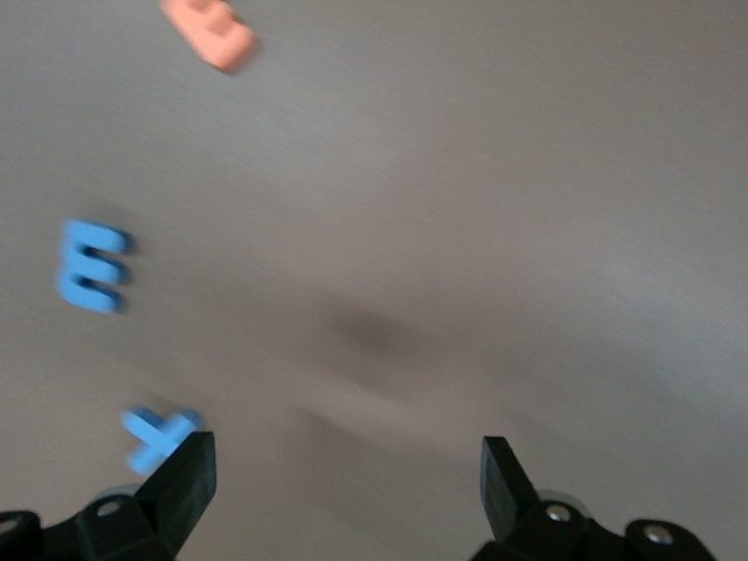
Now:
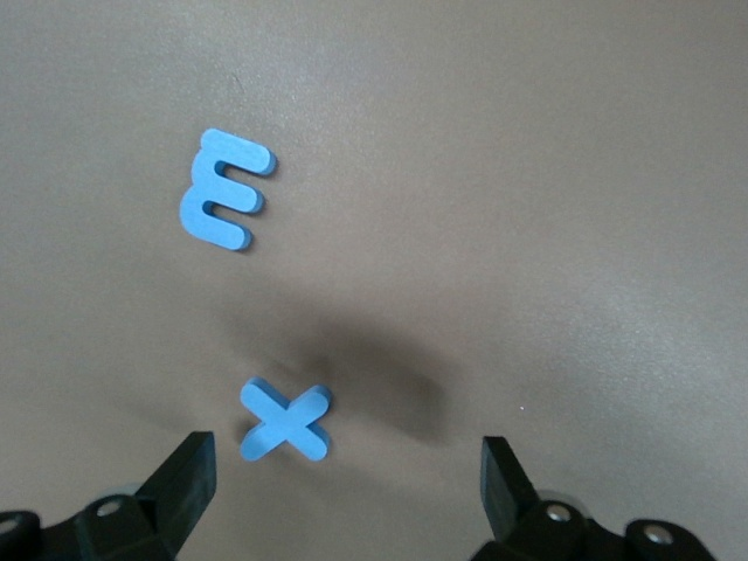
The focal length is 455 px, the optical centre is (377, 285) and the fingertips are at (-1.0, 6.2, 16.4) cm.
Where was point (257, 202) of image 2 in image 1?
[122, 274]
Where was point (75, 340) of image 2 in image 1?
out of view
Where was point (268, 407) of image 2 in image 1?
[149, 432]
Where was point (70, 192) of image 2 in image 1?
out of view
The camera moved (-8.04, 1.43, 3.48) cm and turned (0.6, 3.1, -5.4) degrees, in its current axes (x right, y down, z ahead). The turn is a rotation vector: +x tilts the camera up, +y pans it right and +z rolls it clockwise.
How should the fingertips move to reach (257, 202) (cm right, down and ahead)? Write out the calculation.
Same point in image 1: (122, 274)
Lens distortion: small
Without the rotation = (122, 274) rotated by (-0.6, -3.1, 5.4) degrees = (91, 253)
Disparity in x = 91 − 257 = -166 px
Pixels from centre = 91 − 377 = -286 px
Depth = (focal length × move right − pixels from centre × move ahead) / disparity = (455 × (-8.04) − (-286) × 3.48) / (-166) = (-3658.2 − (-995.28)) / (-166) = -2662.92 / (-166) = 16.0 cm
Right of the camera = (x − centre x) × depth / focal length = (257 − 377) × 16.0 / 455 = -4.2 cm
Down from the camera = (y − centre y) × depth / focal length = (202 − 285) × 16.0 / 455 = -2.9 cm
From the fingertips = (right, down, depth) − fingertips = (-4.2, -2.9, 16.0) − (-1.0, 6.2, 16.4) = (-3.2, -9.1, -0.4) cm
Between the fingers? no
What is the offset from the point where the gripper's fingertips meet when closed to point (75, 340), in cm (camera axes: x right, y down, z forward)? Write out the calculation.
Same point in image 1: out of view, so can't triangulate
Estimated depth ≈ 16.6 cm
Right of the camera ≈ -11.2 cm
Down from the camera ≈ 2.0 cm
From the fingertips = (right, down, depth) − fingertips = (-11.2, 2.0, 16.6) − (-1.0, 6.2, 16.4) = (-10.2, -4.2, 0.2) cm
Between the fingers? no
